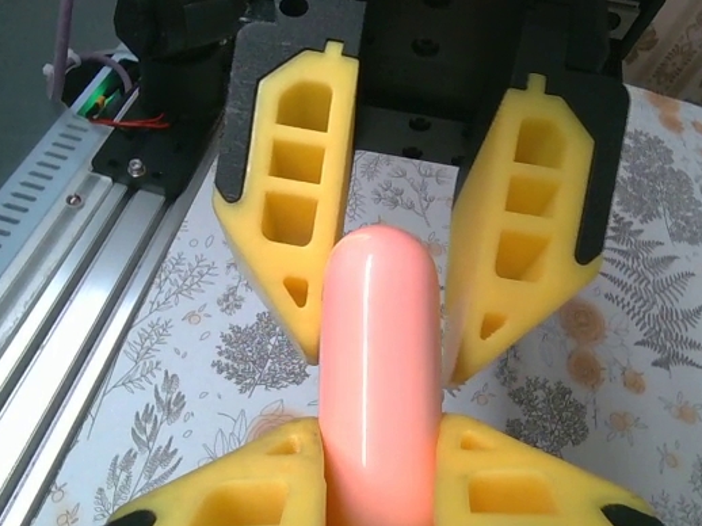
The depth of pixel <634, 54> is 0.66 m.
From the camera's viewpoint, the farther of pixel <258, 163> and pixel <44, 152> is pixel <44, 152>.
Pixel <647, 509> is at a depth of 0.06 m.
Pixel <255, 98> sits 0.11 m from the camera.
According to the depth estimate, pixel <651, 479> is 0.35 m from the camera.
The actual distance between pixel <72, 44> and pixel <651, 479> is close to 0.60 m.
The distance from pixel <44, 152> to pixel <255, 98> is 0.38 m.
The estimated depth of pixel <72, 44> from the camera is 0.49 m.
